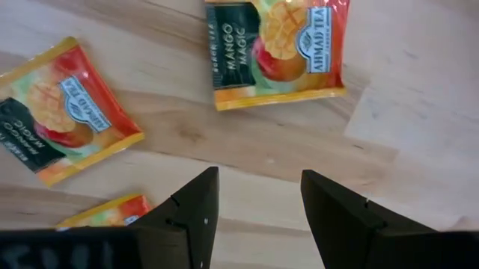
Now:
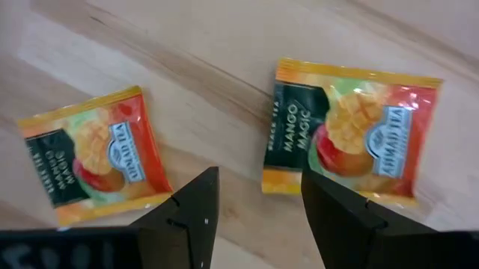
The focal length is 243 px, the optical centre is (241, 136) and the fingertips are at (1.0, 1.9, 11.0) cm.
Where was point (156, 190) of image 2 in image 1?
[125, 134]
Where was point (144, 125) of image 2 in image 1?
[92, 76]
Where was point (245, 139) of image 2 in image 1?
[190, 67]
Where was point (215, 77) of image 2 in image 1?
[145, 11]
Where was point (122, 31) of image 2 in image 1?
out of view
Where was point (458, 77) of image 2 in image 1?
out of view
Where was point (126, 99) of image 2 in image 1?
[65, 53]
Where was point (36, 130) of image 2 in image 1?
out of view
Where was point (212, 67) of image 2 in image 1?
[140, 1]
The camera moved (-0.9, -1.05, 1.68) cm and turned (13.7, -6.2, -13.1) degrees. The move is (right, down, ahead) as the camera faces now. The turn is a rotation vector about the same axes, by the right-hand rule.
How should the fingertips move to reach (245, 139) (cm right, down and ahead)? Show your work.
Same point in image 1: (190, 67)
Lens distortion: small
Corrected for the turn = (190, 67) rotated by (-13.7, 6.2, 13.1) degrees = (228, 121)
Shift in y = 121 - 139 = -18 px
Pixels from centre = 121 - 136 = -15 px
Depth = (focal length · move down - pixels from centre · move ahead) / shift = (243 · (-1.05) - (-15) · 1.68) / (-18) = (-255.15 - (-25.2)) / (-18) = -229.95 / (-18) = 12.8 cm
Right of the camera = (x - centre x) · depth / focal length = (245 - 241) · 12.8 / 243 = 0.2 cm
Down from the camera = (y - centre y) · depth / focal length = (139 - 136) · 12.8 / 243 = 0.2 cm
From the fingertips = (right, down, depth) - fingertips = (0.2, 0.2, 12.8) - (1.0, 1.9, 11.0) = (-0.8, -1.7, 1.8) cm
Between the fingers? no
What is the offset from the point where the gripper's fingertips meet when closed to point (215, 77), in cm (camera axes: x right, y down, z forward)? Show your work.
Same point in image 1: (145, 11)
Lens distortion: small
Corrected for the turn = (145, 11) rotated by (-13.7, 6.2, 13.1) degrees = (202, 67)
Shift in x = 202 - 215 = -13 px
Pixels from centre = 202 - 241 = -39 px
Depth = (focal length · move right - pixels from centre · move ahead) / shift = (243 · (-0.9) - (-39) · 1.68) / (-13) = (-218.7 - (-65.52)) / (-13) = -153.18 / (-13) = 11.8 cm
Right of the camera = (x - centre x) · depth / focal length = (215 - 241) · 11.8 / 243 = -1.3 cm
Down from the camera = (y - centre y) · depth / focal length = (77 - 136) · 11.8 / 243 = -2.9 cm
From the fingertips = (right, down, depth) - fingertips = (-1.3, -2.9, 11.8) - (1.0, 1.9, 11.0) = (-2.3, -4.8, 0.8) cm
Between the fingers? no
